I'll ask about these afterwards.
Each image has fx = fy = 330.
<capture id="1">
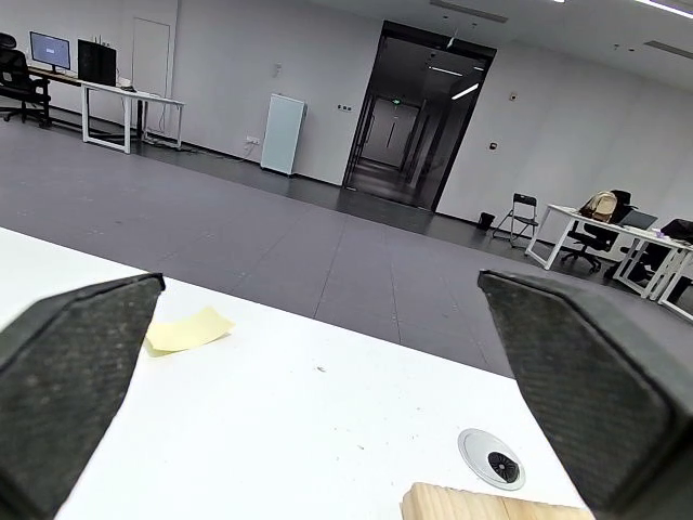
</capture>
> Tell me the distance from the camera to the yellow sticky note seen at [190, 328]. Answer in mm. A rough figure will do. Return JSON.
{"estimate_mm": 361}
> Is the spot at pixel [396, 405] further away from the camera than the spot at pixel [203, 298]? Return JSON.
{"estimate": false}
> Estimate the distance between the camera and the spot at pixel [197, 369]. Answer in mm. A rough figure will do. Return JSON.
{"estimate_mm": 318}
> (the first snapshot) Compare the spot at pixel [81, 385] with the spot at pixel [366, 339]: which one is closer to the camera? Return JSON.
{"estimate": "spot at pixel [81, 385]"}
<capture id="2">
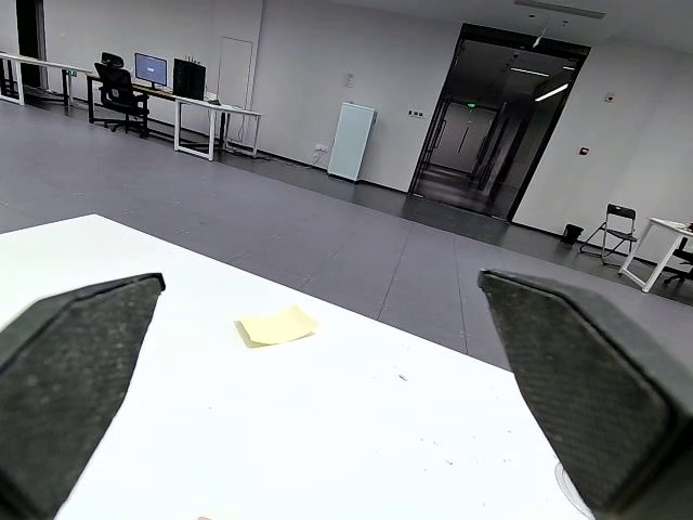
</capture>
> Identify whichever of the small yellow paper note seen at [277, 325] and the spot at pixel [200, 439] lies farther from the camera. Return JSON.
{"estimate": "small yellow paper note seen at [277, 325]"}
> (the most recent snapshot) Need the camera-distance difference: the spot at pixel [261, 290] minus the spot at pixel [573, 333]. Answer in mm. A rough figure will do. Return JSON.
{"estimate_mm": 409}
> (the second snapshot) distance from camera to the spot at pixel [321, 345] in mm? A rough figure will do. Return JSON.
{"estimate_mm": 393}
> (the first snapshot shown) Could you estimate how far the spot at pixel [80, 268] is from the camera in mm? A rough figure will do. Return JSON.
{"estimate_mm": 417}
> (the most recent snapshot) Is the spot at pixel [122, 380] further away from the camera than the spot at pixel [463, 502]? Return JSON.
{"estimate": false}
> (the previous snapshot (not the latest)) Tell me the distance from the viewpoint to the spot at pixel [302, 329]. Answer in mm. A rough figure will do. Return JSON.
{"estimate_mm": 420}
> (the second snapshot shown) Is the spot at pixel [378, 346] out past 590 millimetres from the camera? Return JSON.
{"estimate": false}
